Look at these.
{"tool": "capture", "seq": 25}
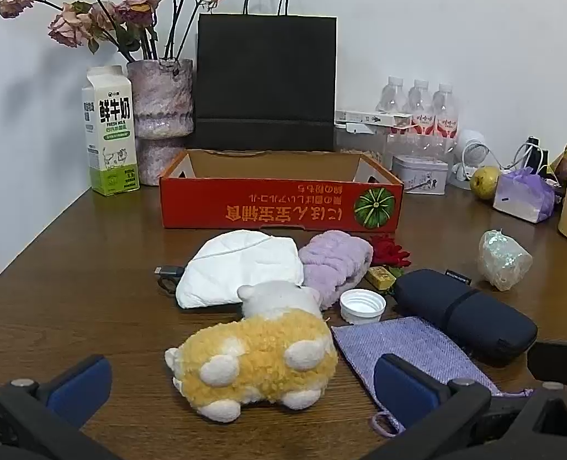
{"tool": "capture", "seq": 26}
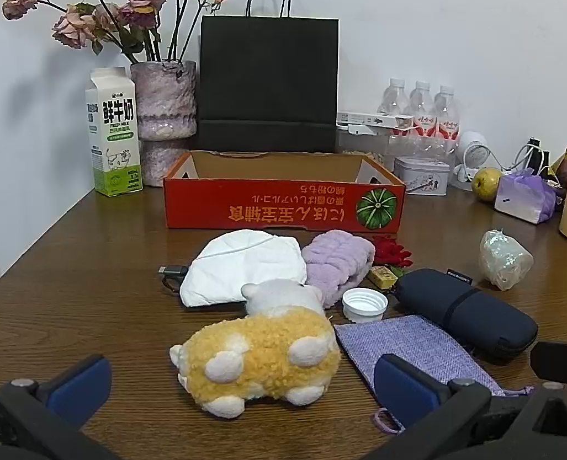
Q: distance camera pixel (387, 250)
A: 440 mm
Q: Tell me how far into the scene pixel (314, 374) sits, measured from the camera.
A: 238 mm
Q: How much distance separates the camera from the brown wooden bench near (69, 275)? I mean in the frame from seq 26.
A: 408 mm
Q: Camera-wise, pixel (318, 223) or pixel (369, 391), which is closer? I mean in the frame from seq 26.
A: pixel (369, 391)
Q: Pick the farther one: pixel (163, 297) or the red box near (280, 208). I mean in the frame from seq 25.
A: the red box near (280, 208)
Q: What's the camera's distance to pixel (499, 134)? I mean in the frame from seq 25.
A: 903 mm
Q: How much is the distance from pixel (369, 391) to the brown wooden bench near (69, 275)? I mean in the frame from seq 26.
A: 335 mm
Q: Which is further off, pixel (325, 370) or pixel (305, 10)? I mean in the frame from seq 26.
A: pixel (305, 10)
